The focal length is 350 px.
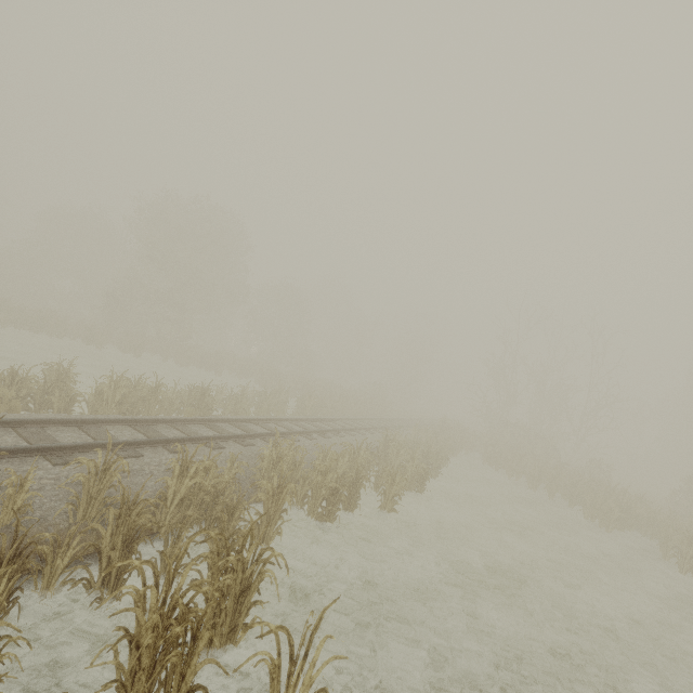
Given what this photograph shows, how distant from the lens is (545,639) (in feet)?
24.0

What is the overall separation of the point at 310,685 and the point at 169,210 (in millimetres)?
34847

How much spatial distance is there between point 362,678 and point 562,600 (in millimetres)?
7035

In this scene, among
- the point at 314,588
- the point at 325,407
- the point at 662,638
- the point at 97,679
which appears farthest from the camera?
the point at 325,407

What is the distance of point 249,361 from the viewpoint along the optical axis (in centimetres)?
3331

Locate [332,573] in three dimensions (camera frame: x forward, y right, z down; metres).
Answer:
(7.47, -0.29, 4.89)

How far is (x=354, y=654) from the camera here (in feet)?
18.1

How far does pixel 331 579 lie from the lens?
285 inches

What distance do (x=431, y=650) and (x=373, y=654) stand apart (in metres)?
1.21

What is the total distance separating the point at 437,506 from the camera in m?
13.8

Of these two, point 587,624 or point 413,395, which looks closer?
point 587,624

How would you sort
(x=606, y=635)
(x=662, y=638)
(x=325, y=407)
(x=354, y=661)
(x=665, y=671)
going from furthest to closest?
(x=325, y=407) → (x=662, y=638) → (x=606, y=635) → (x=665, y=671) → (x=354, y=661)

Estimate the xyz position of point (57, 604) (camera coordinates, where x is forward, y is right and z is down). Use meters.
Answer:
(4.80, -4.00, 3.58)

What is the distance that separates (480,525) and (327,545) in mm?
7218

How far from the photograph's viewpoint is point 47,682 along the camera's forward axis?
3906mm

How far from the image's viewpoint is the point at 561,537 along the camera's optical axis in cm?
1405

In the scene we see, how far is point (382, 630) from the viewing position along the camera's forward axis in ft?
20.4

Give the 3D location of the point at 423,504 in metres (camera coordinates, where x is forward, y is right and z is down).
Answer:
(13.57, 3.03, 6.17)

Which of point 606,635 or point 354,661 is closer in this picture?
point 354,661

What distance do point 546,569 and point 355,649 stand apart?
824 centimetres
